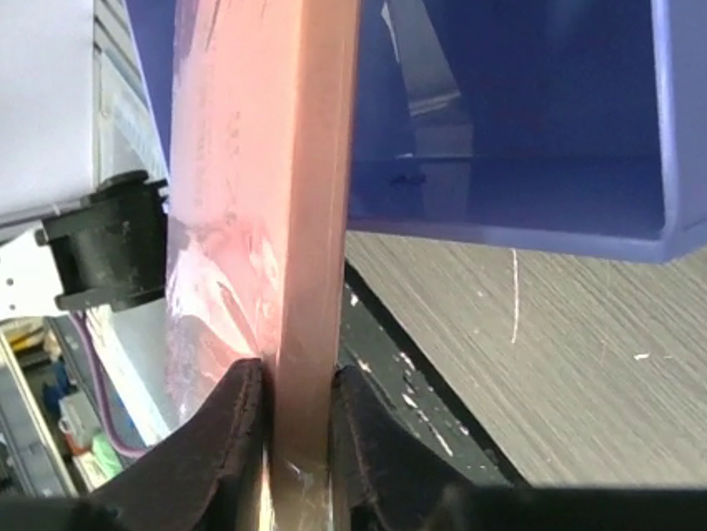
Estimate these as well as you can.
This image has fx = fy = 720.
(1) Determine the distance from point (x=569, y=55) to point (x=276, y=145). I need it in cm. Tell me briefly.
Solution: Best guess: 15.2 centimeters.
(2) Determine the distance from point (x=679, y=89) to point (x=578, y=313). I need it in cm. Tell me briefly.
Solution: Best guess: 23.1 centimeters.
(3) Determine the distance from point (x=634, y=270) to point (x=122, y=55). I need it in cm. Tell me briefly.
Solution: Best guess: 55.2 centimeters.
(4) Need depth of point (x=122, y=55) from the camera. I need it in cm. Tell me briefly.
Solution: About 69.1 centimeters.
(5) what is distance of point (x=679, y=89) to the camera
I need it in cm. Answer in a sentence.
Solution: That's 12.0 centimeters.
